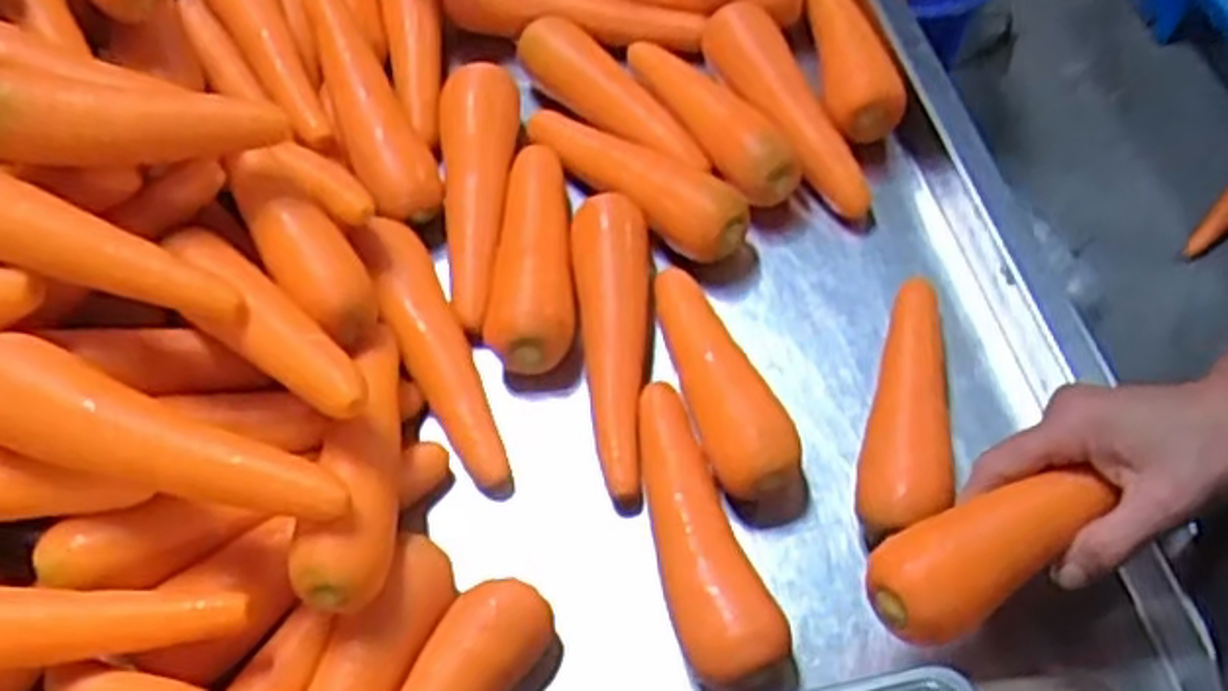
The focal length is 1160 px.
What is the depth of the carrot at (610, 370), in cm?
64.6
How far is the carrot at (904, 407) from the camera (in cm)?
60.8
